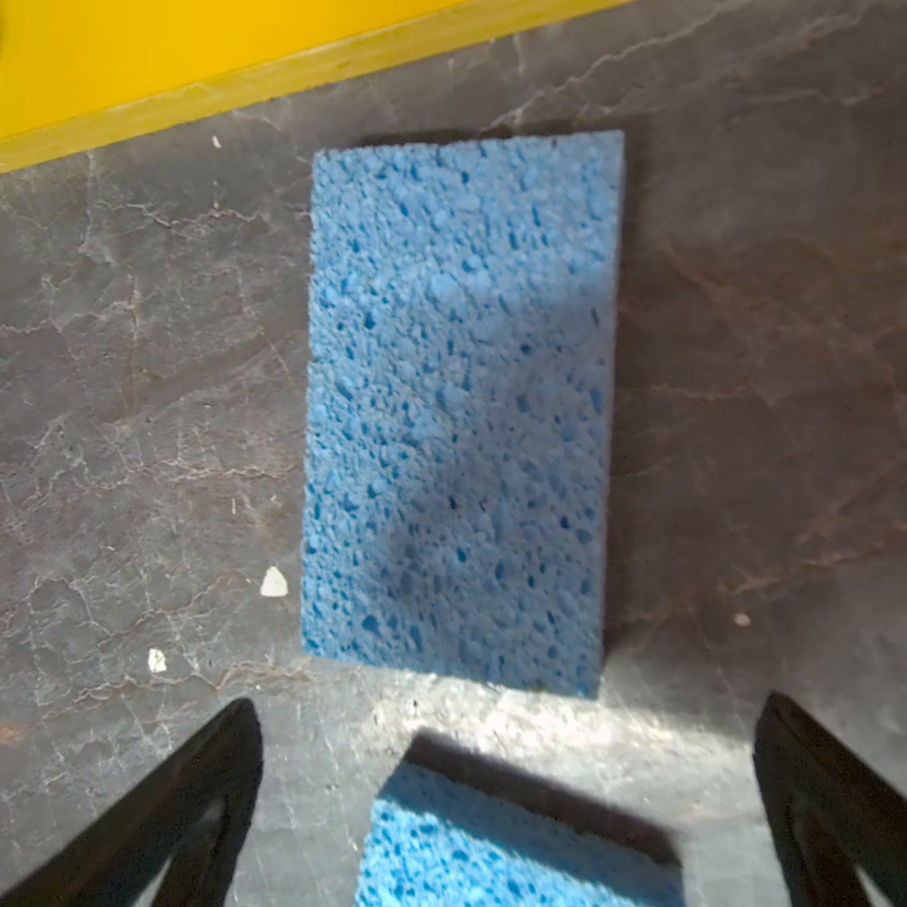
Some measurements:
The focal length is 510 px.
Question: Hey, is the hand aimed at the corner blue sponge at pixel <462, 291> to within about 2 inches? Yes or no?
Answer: No.

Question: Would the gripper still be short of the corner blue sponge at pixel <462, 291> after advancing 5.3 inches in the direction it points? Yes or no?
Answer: No.

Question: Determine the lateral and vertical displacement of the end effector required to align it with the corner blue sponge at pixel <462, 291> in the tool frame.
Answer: Left 0.3 inches; up 2.5 inches.

